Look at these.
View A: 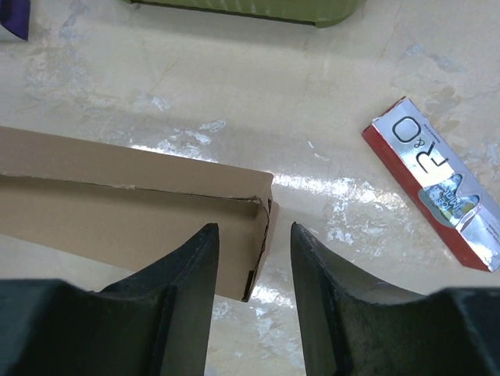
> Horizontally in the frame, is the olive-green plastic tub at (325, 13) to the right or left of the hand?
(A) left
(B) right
B
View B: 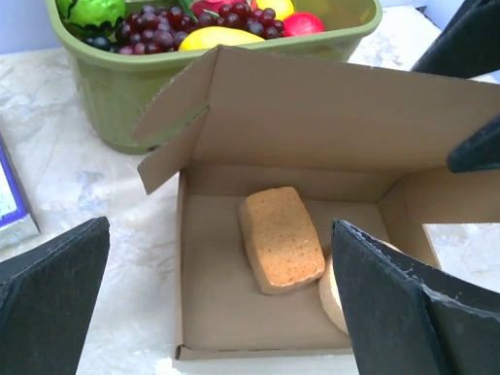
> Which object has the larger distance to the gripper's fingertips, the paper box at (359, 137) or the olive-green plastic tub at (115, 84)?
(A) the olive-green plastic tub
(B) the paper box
A
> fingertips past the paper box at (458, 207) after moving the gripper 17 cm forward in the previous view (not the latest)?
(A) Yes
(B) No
A
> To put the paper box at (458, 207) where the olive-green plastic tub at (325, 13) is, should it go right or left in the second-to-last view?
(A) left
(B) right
A
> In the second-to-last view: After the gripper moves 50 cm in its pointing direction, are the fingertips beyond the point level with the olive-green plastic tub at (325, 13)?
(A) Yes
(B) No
A
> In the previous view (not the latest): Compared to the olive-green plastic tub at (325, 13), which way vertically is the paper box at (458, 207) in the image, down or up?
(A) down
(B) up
A
